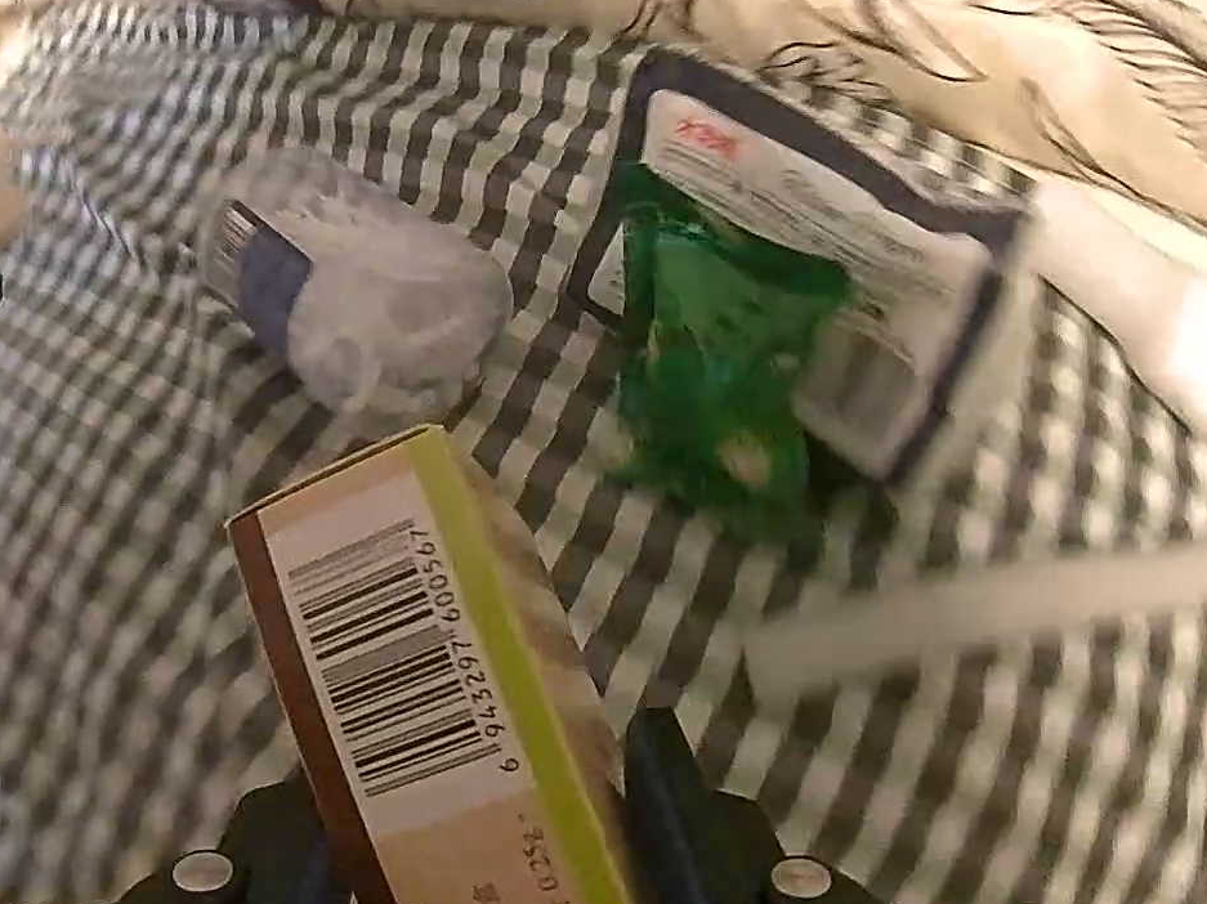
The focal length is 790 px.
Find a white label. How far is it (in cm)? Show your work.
Pixel: (420, 721)
Endpoints: (338, 503), (453, 814)
Apparent size = √((453 - 338)² + (814 - 503)²) = 332 px
Actual size ≈ 3.8 cm
Depth = focal length · actual size / apparent size = 790 · 3.8 / 332 = 9.0 cm
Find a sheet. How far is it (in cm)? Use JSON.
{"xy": [19, 692], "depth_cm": 22.8}
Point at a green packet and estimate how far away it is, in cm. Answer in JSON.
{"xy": [728, 308], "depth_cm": 16.7}
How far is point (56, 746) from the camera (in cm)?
21.7
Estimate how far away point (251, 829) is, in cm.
8.4
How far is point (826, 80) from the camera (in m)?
0.211
